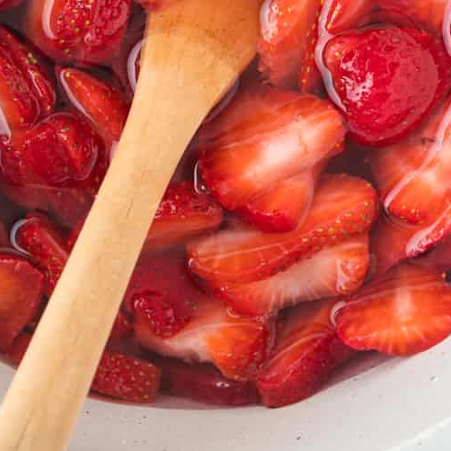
Measure the straight-line distance from the point at 357,190 to the sliced strawberry at 284,247. -> approx. 1.9 cm
How far off is the sliced strawberry at 284,247 from whoever took this picture? -> approx. 40.9 cm
How far away does the point at 263,205 sit from the point where this was shot? -> approx. 40.7 cm
What distance is there between the point at 263,205 and the point at 0,164? -> approx. 5.5 cm
distance from camera to the point at 198,57? -> approx. 39.7 cm
Give me the depth of the point at 0,164. -> approx. 41.3 cm
